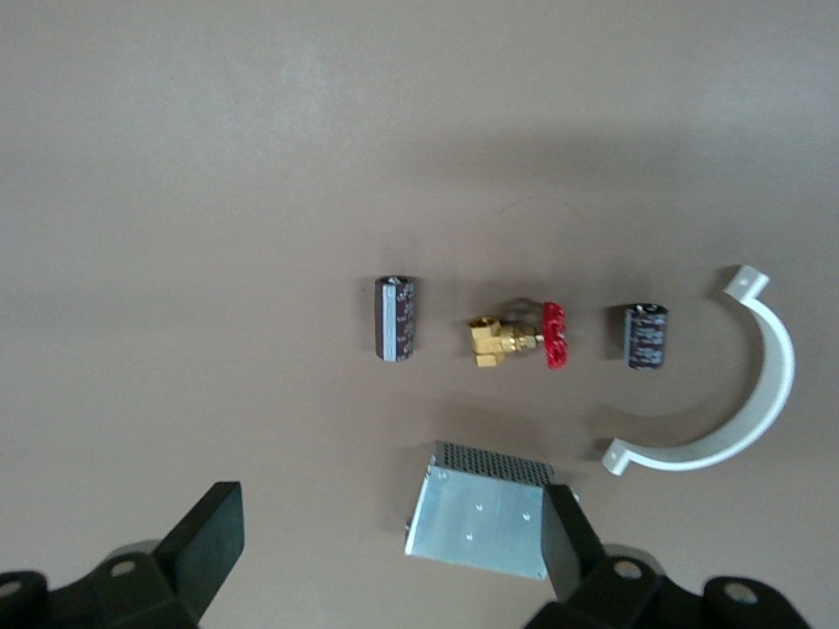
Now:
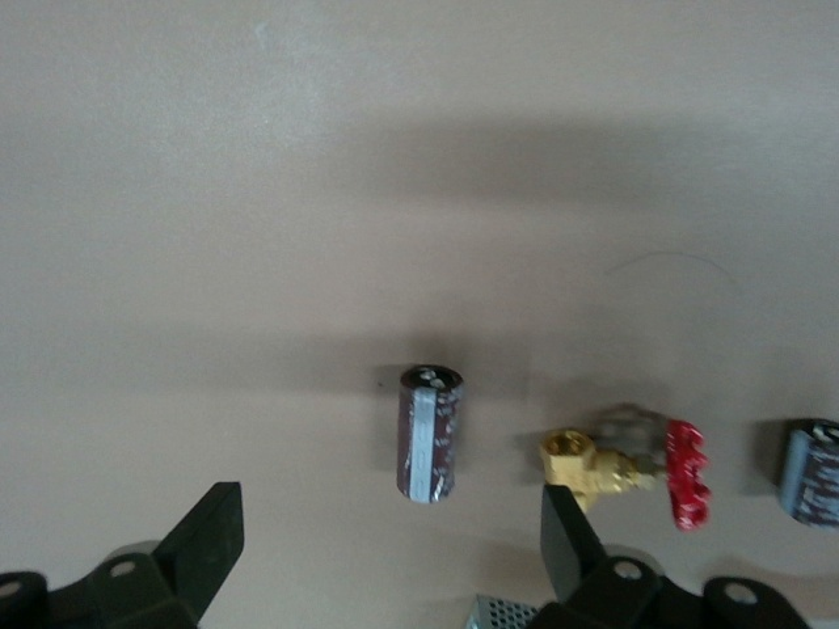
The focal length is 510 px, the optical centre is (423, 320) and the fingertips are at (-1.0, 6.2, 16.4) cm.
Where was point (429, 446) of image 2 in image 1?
[393, 321]
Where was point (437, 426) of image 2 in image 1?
[397, 308]
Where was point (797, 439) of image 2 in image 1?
[627, 314]
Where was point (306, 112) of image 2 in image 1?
[311, 118]
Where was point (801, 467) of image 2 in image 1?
[629, 331]
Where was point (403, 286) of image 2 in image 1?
[374, 225]
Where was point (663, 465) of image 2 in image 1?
[541, 331]
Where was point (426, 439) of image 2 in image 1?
[391, 317]
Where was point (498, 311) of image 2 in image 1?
[434, 239]
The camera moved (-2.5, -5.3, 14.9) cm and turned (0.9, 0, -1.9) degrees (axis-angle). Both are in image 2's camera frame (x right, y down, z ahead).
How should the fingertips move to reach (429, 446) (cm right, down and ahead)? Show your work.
Match in image 1: (393, 321)
Lens distortion: small
Corrected for the turn = (393, 321) rotated by (-0.9, 0, 1.9) degrees = (393, 328)
Parallax in y = 328 - 446 = -118 px
Pixels from centre = 328 - 320 = 8 px
Depth = (focal length × move down - pixels from centre × move ahead) / parallax = (510 × (-5.3) - 8 × 14.9) / (-118) = (-2703 - 119.2) / (-118) = -2822.2 / (-118) = 23.9 cm
Right of the camera = (x - centre x) × depth / focal length = (429 - 423) × 23.9 / 510 = 0.3 cm
Down from the camera = (y - centre y) × depth / focal length = (446 - 320) × 23.9 / 510 = 5.9 cm
Offset = (right, down, depth) - fingertips = (0.3, 5.9, 23.9) - (-1.0, 6.2, 16.4) = (1.3, -0.3, 7.5) cm
Between the fingers? no
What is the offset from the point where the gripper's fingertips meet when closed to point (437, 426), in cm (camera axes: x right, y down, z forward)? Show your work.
Match in image 1: (397, 308)
Lens distortion: small
Corrected for the turn = (397, 308) rotated by (-0.9, 0, 1.9) degrees = (397, 315)
Parallax in y = 315 - 426 = -111 px
Pixels from centre = 315 - 320 = -5 px
Depth = (focal length × move down - pixels from centre × move ahead) / parallax = (510 × (-5.3) - (-5) × 14.9) / (-111) = (-2703 - (-74.5)) / (-111) = -2628.5 / (-111) = 23.7 cm
Right of the camera = (x - centre x) × depth / focal length = (437 - 423) × 23.7 / 510 = 0.7 cm
Down from the camera = (y - centre y) × depth / focal length = (426 - 320) × 23.7 / 510 = 4.9 cm
Offset = (right, down, depth) - fingertips = (0.7, 4.9, 23.7) - (-1.0, 6.2, 16.4) = (1.7, -1.3, 7.3) cm
Between the fingers? no
